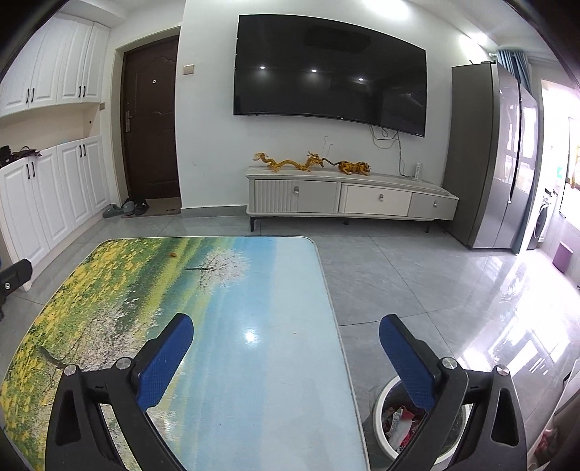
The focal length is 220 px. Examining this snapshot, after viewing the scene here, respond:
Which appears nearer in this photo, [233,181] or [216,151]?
[216,151]

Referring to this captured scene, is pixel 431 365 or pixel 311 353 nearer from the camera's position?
pixel 431 365

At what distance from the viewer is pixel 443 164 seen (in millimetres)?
1661

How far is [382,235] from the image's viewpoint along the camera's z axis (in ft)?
5.213

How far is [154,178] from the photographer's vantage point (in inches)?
82.88

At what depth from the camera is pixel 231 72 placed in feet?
3.917

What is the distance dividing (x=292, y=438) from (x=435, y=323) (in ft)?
3.235

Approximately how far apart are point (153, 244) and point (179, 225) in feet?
4.293

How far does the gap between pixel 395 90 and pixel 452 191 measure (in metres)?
1.065

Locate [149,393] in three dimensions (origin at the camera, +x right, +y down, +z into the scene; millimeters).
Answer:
(-51, 53, 59)

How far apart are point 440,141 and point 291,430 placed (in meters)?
2.343

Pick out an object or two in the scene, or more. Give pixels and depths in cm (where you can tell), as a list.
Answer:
- scrap [173, 254]: 43.2 cm
- bin [384, 409]

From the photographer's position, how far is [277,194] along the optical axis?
56.78 inches

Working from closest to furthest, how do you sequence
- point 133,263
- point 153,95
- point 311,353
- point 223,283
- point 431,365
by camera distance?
point 431,365 < point 311,353 < point 223,283 < point 133,263 < point 153,95

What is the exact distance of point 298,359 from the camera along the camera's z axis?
9.67 inches

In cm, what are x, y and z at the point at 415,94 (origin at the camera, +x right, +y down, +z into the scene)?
(105.8, -130.4, 125.3)

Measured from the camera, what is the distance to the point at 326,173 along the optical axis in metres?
1.498

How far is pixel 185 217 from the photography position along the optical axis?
5.827 feet
